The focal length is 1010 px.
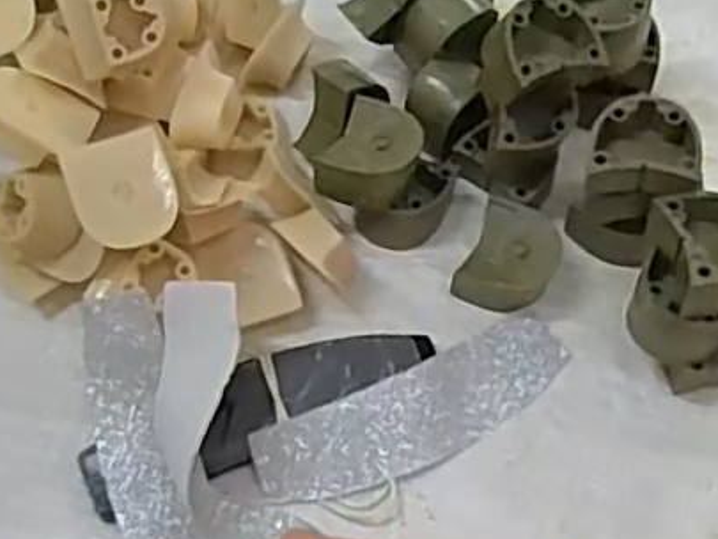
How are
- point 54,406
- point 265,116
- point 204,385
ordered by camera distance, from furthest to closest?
point 265,116, point 54,406, point 204,385

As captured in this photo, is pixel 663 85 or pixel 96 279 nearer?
pixel 96 279

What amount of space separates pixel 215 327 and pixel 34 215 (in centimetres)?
9.6

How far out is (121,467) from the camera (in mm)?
419

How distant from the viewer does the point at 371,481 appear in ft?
1.395

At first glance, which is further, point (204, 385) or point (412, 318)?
point (412, 318)

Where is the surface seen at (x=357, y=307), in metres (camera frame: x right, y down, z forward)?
(-0.001, 0.018, 0.469)

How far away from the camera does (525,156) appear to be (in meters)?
0.474

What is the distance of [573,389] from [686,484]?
0.197 ft

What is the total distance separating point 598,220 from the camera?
1.532 ft

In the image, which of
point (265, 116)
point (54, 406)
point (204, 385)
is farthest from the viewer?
point (265, 116)

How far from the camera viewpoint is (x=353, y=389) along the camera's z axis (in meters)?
0.437

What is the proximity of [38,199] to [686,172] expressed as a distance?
0.271m

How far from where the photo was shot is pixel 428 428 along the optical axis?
0.435 meters

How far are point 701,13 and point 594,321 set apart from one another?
20.0 cm

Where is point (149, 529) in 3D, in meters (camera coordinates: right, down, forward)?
(-0.085, 0.105, 0.409)

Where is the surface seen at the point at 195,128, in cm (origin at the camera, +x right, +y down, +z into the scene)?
(-7.6, -6.5, 46.4)

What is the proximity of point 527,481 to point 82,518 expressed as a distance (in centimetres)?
18.6

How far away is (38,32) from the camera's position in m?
0.441

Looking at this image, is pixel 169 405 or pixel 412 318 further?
pixel 412 318

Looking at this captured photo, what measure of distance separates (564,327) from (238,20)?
0.223 meters

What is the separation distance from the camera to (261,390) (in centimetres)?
43.3

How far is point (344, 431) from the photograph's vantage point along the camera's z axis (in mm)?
429
